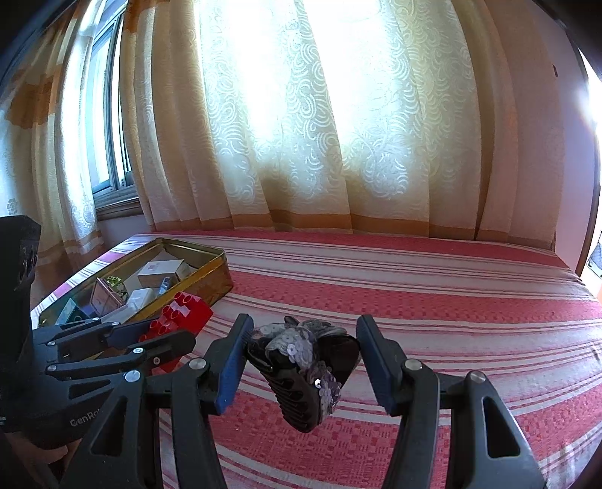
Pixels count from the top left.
Question: Distance from the sequinned hair clip located at (305, 372) to the spot at pixel (339, 389)?
Answer: 3.0 centimeters

Question: distance the spot at pixel (465, 188) and the spot at pixel (277, 258)
Answer: 36.2 centimeters

Question: What's the depth to the sequinned hair clip located at (305, 372)?
Answer: 9.0 centimeters

Question: What distance separates the spot at pixel (465, 188) from the camera?
Answer: 33.1 centimeters

Question: How far away from the viewer does the spot at pixel (333, 295) sit?
Answer: 27.7 centimeters

Question: Is the spot at pixel (339, 389) less than 4.8 centimeters out from the lens?
Answer: nope

